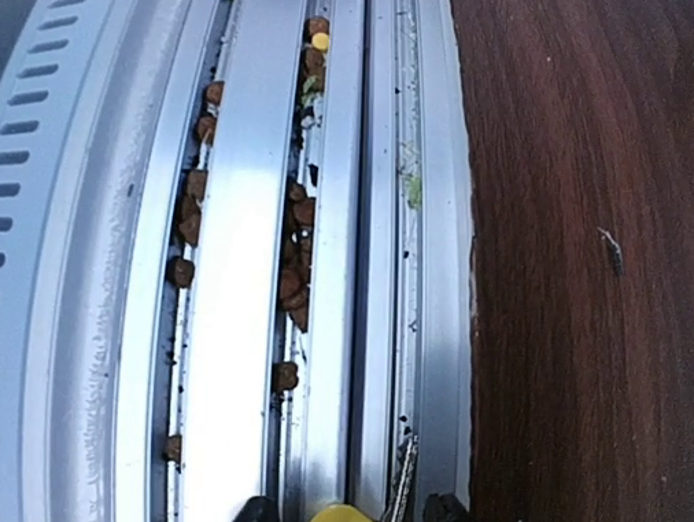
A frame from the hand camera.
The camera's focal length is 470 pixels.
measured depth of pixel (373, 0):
0.14 meters
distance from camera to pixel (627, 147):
0.13 meters
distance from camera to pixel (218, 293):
0.11 meters
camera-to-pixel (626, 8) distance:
0.14 meters
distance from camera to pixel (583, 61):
0.13 meters
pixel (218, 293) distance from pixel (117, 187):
0.04 meters
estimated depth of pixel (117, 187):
0.12 meters
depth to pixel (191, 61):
0.13 meters
